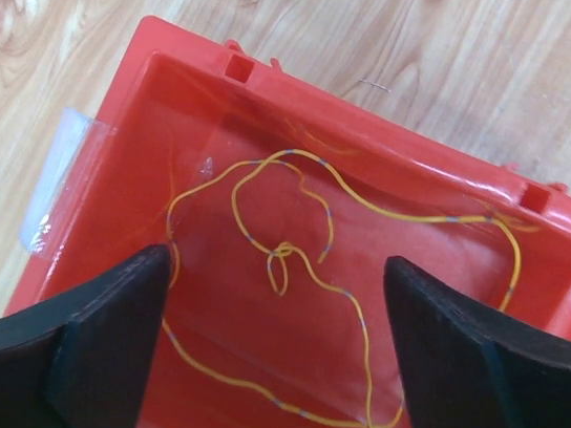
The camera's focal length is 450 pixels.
Q1. how much deeper in the frame is point (x=143, y=121) than point (x=119, y=278)
Reply in plain English.
A1. Point (x=143, y=121) sits 33 millimetres further back.

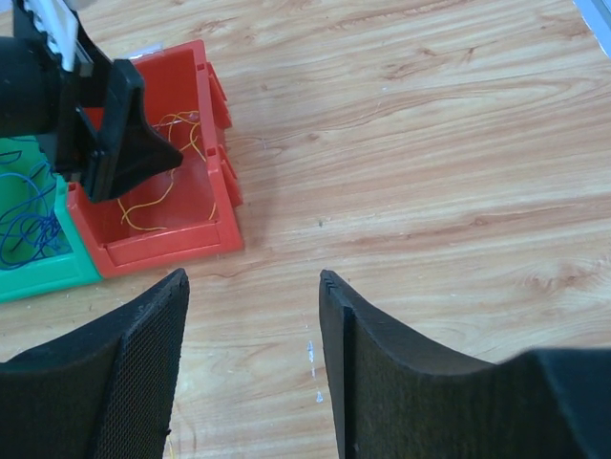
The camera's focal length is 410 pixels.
Q2. how much deeper in the frame is point (x=12, y=253) than point (x=71, y=194)
Reply in plain English.
A2. Point (x=12, y=253) sits 70 millimetres further back.

